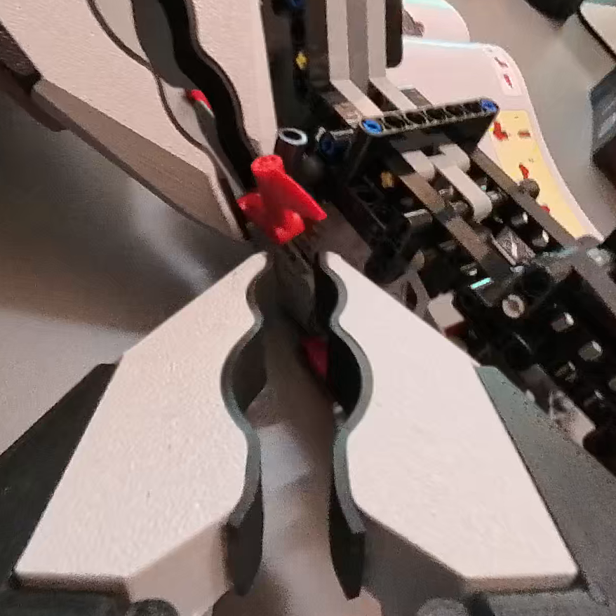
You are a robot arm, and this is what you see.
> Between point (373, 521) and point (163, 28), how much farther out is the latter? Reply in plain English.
The distance from the camera to point (163, 28) exceeds that to point (373, 521) by 9.8 centimeters.
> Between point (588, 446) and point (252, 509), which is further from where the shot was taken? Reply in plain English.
Between point (252, 509) and point (588, 446), the one lying at greater depth is point (588, 446).
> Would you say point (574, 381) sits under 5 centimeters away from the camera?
No
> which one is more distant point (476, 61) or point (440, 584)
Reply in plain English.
Depth comparison of point (476, 61) and point (440, 584): the farther is point (476, 61).
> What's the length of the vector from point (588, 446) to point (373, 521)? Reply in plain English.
The distance of point (588, 446) from point (373, 521) is about 6.7 centimeters.
